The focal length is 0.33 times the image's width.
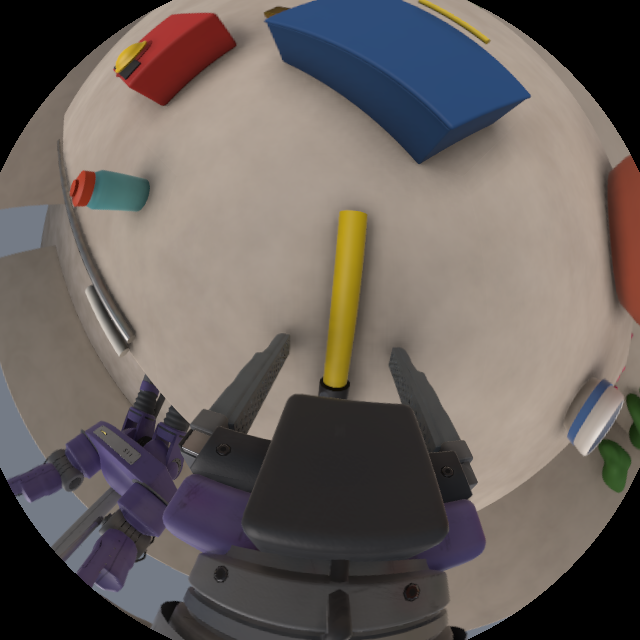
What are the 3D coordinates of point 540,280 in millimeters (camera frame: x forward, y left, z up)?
(131, -228, 41)

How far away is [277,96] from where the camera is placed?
0.11 metres

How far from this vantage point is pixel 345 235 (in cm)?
13.0

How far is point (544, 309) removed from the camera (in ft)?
0.46

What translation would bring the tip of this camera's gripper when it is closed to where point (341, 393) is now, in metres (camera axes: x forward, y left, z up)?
(-0.005, -0.001, -0.034)

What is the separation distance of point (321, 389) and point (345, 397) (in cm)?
2.1

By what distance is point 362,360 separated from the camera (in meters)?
0.18

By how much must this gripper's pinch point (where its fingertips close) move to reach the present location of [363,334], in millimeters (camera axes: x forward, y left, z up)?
(4, -19, 12)

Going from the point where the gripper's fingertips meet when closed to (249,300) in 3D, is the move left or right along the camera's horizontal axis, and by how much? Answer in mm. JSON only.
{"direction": "left", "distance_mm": 76}

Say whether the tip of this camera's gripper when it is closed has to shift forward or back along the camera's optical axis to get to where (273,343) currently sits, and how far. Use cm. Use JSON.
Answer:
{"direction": "back", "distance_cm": 1.9}

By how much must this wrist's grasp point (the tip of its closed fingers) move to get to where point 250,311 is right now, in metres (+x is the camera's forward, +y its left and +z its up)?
(0.008, 0.076, 0.031)

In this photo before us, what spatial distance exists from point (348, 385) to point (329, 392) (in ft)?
0.06

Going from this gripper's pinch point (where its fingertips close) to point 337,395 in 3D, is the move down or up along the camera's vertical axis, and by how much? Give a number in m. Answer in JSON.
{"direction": "down", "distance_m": 0.036}

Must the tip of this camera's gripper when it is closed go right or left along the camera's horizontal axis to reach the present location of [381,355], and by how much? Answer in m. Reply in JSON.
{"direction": "right", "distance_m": 0.036}

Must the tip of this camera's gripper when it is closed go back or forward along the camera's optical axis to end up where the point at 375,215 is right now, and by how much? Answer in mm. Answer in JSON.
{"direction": "back", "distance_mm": 25}

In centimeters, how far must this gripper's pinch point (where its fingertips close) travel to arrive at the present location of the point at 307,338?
3.0

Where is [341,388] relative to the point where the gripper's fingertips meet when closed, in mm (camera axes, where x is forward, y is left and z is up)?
(-2, -1, -31)

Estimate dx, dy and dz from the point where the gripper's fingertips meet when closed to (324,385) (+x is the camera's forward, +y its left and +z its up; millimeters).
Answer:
(0, 13, -29)

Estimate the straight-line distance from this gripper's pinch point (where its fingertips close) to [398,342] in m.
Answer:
0.05
